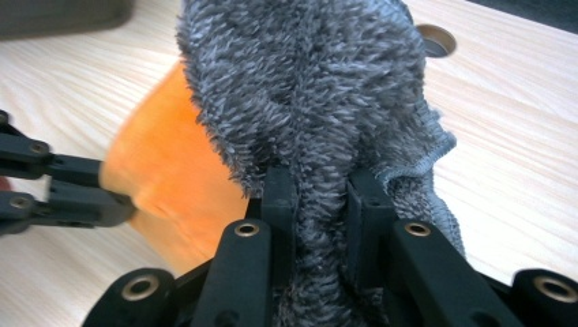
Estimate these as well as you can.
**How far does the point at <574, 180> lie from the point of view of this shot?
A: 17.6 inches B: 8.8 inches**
B

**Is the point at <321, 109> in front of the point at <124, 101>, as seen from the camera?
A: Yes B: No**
A

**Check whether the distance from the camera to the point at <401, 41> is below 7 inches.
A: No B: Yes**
B

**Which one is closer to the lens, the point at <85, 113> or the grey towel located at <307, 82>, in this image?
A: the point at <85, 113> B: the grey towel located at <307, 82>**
B

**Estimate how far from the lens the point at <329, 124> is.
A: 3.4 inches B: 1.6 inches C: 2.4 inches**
A

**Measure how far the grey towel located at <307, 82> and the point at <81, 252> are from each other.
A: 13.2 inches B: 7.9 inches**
B

